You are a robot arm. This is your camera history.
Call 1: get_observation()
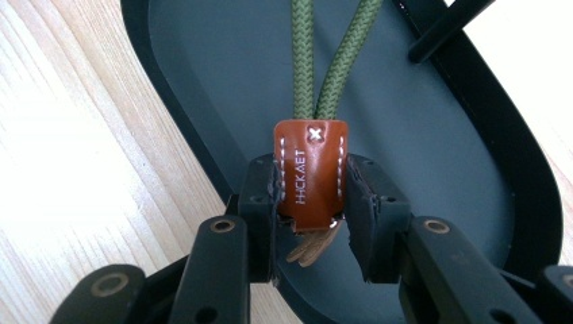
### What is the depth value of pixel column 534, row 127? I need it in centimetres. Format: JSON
{"value_cm": 18.0}

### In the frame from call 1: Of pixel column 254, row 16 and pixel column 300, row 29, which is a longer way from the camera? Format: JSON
{"value": "pixel column 254, row 16"}

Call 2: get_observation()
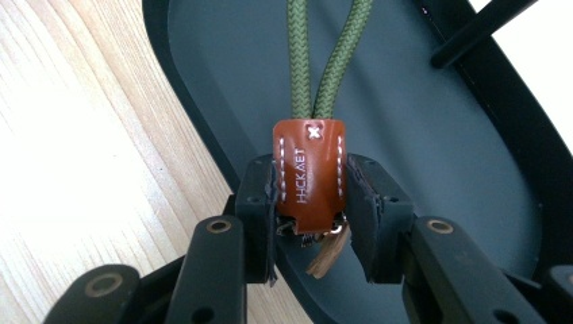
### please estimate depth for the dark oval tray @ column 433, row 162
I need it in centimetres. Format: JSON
{"value_cm": 17.4}

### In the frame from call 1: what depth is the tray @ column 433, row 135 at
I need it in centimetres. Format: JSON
{"value_cm": 17.9}

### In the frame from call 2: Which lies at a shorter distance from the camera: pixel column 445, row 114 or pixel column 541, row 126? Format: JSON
{"value": "pixel column 541, row 126"}

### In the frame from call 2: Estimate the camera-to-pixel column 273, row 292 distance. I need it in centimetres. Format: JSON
{"value_cm": 17.5}

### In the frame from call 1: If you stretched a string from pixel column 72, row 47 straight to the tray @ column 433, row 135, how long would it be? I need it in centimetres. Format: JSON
{"value_cm": 23.4}

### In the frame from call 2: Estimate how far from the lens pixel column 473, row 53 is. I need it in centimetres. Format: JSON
{"value_cm": 16.2}

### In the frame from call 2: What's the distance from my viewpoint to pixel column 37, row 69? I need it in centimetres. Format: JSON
{"value_cm": 18.8}

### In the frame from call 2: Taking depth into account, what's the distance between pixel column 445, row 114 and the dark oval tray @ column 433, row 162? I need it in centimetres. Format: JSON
{"value_cm": 3.0}

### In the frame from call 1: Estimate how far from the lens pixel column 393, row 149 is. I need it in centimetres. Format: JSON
{"value_cm": 17.9}

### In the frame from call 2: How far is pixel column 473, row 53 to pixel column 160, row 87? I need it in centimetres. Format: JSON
{"value_cm": 18.5}

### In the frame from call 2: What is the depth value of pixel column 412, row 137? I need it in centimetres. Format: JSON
{"value_cm": 17.5}

